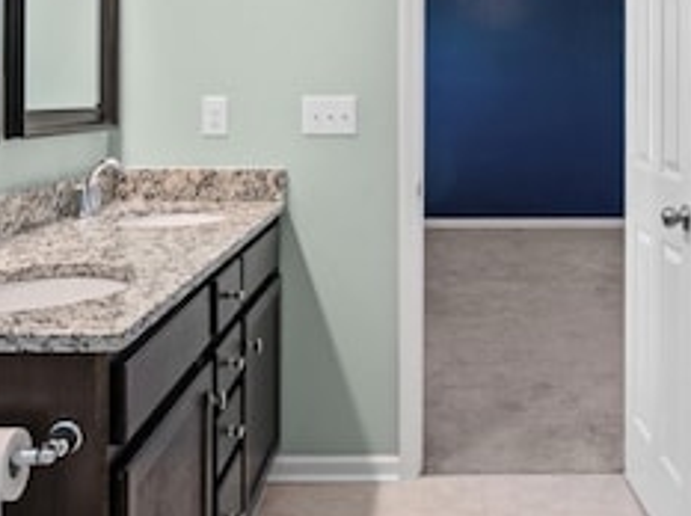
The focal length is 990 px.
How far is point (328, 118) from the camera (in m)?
3.109
